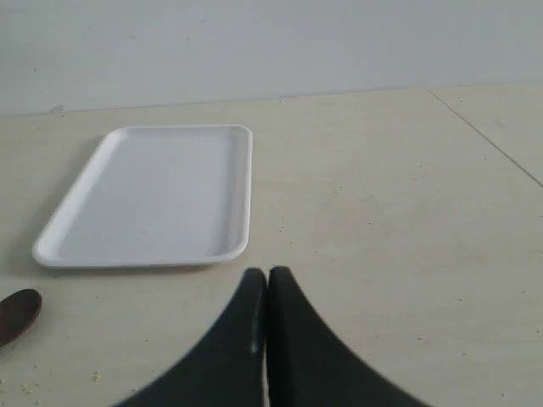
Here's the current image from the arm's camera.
**Which side of the white tray at (159, 197) would you tap to send it toward the middle of the picture, right or left?**
left

**Should the camera swing right or left to carry the white tray at (159, 197) away from the centre of the view?**
right

